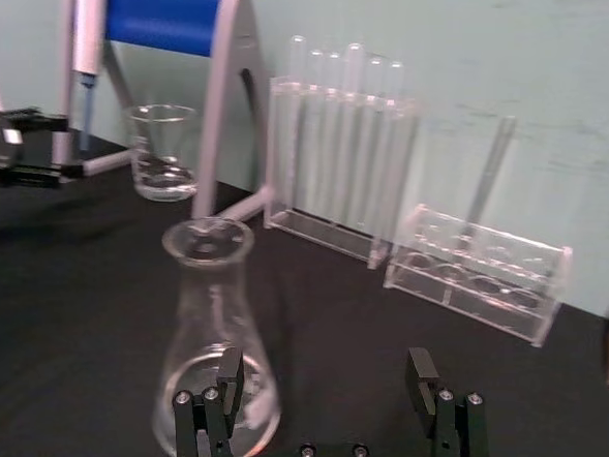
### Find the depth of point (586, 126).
14.5 in

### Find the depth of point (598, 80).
13.8 in

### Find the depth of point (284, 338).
14.2 in

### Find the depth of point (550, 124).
15.1 in

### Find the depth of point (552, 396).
12.9 in

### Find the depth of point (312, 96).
17.4 in

